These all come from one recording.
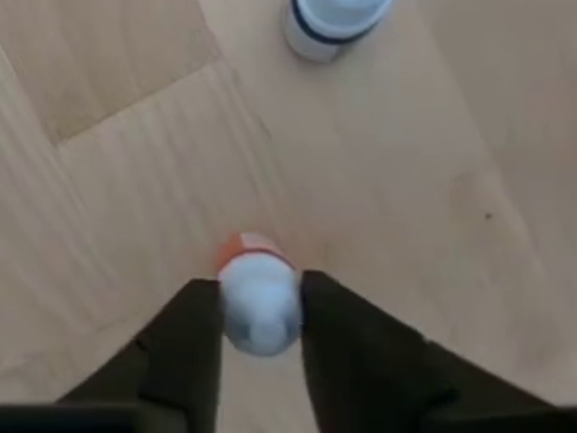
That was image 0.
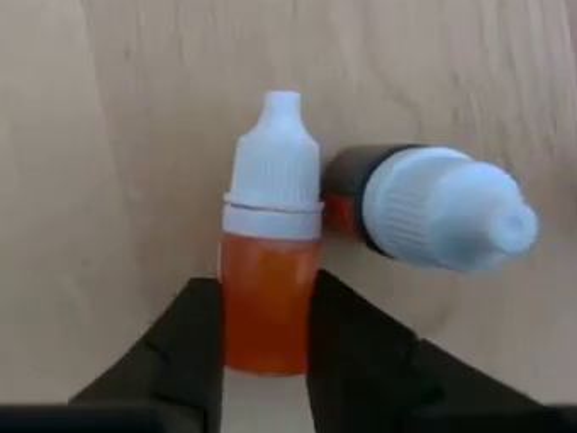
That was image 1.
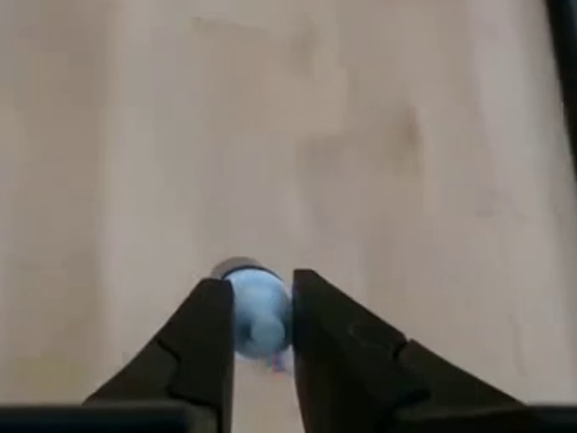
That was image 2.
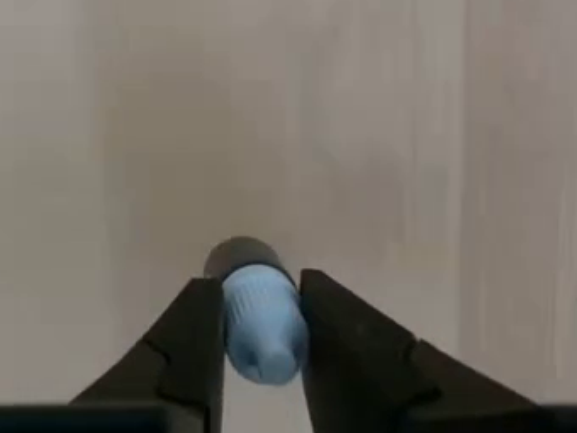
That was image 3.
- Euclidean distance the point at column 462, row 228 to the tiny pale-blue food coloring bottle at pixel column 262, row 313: 8.0 centimeters
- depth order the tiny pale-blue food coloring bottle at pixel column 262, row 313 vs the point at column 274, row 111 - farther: The point at column 274, row 111
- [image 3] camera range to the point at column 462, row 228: 14.9 centimeters
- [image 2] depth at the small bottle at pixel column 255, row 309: 9.5 centimeters
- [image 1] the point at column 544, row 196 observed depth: 9.9 centimeters
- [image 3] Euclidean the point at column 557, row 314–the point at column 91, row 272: 12.6 centimeters
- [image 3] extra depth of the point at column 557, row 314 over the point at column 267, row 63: 3.4 centimeters
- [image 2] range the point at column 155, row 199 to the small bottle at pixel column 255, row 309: 18.6 centimeters
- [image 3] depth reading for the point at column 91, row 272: 12.8 centimeters
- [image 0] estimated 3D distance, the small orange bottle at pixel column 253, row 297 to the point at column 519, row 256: 7.1 centimeters
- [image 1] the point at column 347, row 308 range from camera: 8.6 centimeters
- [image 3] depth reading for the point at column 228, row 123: 12.8 centimeters
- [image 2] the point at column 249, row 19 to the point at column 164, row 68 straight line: 6.0 centimeters
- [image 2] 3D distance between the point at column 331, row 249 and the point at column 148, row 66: 13.8 centimeters
